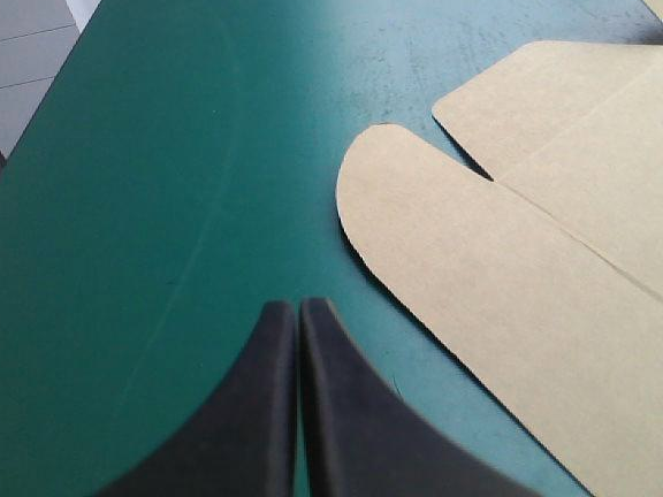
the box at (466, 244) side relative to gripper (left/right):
right
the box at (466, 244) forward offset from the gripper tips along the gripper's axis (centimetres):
19
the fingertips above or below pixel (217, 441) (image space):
above
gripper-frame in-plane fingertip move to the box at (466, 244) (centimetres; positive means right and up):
[10, -7]
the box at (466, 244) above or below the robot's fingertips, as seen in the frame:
above
